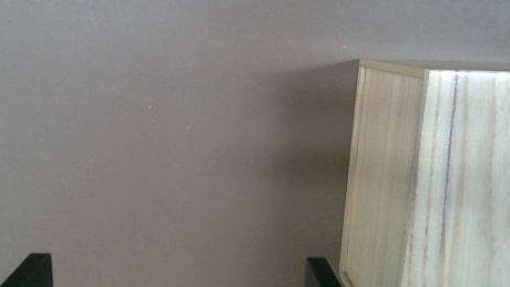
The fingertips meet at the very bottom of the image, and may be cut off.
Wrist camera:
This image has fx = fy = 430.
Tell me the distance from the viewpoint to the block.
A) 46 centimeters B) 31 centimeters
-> A
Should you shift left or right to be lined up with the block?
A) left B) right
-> B
